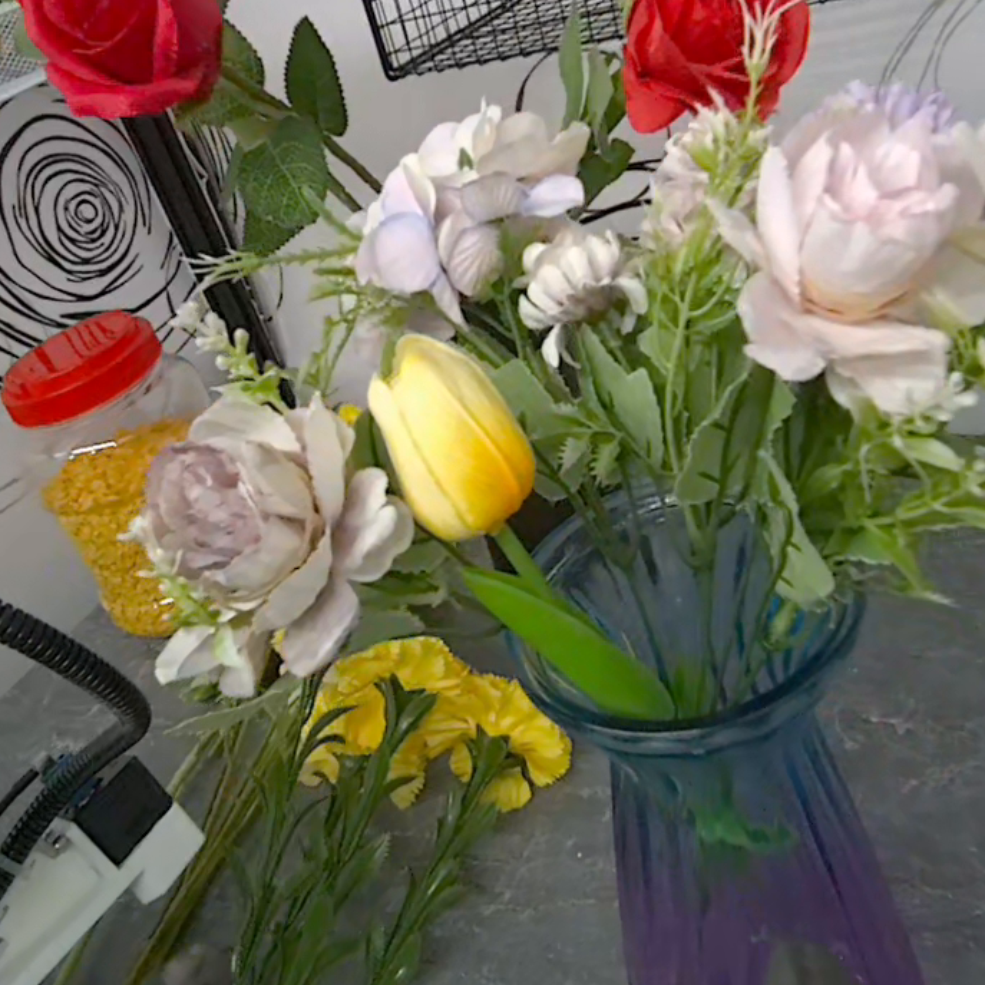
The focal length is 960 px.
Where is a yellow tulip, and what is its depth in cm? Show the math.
Pixel: (458, 446)
Edges: (404, 335), (493, 528)
Size in the image = √((493 − 404)² + (528 − 335)²) = 213 px
True size ≈ 4.6 cm
Distance from the camera = focal length × true size / size in the image = 960 × 4.6 / 213 = 20.7 cm
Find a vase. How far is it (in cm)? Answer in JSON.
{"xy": [744, 853], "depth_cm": 27.7}
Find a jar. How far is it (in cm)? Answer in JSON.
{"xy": [103, 399], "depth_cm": 63.9}
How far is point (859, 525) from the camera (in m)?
0.224
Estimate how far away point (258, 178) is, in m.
0.339
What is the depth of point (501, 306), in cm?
27.9
